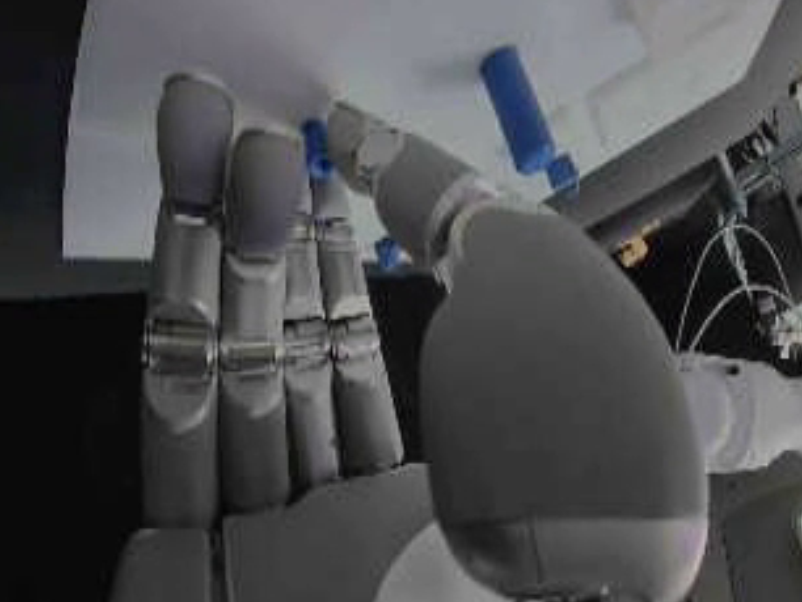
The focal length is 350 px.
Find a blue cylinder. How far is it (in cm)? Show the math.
Location: (517, 111)
Endpoints: (495, 53), (540, 168)
Size in pixels = sqrt((540 - 495)^2 + (168 - 53)^2) = 123 px
Real size: about 3.8 cm
Depth = focal length * real size / size in pixels = 350 * 3.8 / 123 = 10.8 cm
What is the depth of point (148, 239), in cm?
15.7
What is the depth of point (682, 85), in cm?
19.9
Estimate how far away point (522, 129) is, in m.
0.110
